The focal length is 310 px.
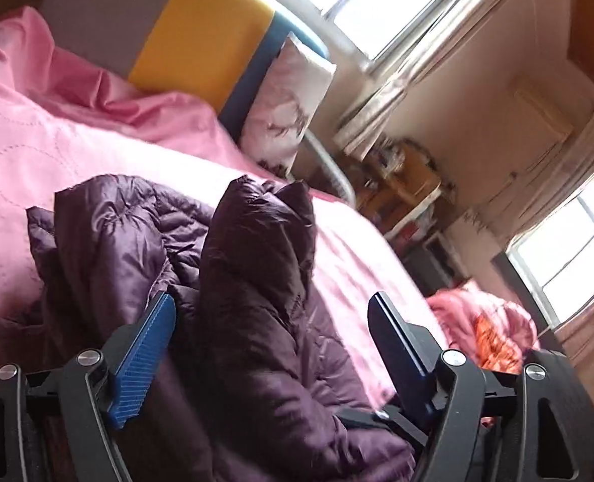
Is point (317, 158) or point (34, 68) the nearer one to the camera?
point (34, 68)

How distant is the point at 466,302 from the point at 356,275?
1096 millimetres

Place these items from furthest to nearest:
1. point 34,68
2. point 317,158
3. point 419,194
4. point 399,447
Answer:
point 419,194 > point 317,158 > point 34,68 > point 399,447

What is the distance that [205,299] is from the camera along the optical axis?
0.137 m

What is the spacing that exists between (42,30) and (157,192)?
75.4 cm

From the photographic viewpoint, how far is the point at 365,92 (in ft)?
5.843

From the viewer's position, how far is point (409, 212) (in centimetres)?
242.1

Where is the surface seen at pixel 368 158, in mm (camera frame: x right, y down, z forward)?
(491, -555, 2014)

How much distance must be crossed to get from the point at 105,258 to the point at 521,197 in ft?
11.055

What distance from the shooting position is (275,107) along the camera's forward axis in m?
1.063

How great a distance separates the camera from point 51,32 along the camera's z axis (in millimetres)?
494

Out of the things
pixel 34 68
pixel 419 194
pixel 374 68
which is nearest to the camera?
pixel 34 68

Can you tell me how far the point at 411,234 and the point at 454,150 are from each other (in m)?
1.093

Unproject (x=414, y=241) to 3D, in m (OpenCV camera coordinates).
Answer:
(1.171, 0.016, 2.912)

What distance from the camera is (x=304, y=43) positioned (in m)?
1.073

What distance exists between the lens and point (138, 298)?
0.436 ft

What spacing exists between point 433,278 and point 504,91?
215.2 centimetres

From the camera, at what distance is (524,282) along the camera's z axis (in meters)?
2.455

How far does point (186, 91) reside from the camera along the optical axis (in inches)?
35.90

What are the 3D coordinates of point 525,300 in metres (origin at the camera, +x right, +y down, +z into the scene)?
(2.287, 0.641, 2.423)

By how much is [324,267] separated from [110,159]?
0.407 metres

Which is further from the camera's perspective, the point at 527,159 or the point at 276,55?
the point at 527,159

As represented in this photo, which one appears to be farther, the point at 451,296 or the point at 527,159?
the point at 527,159
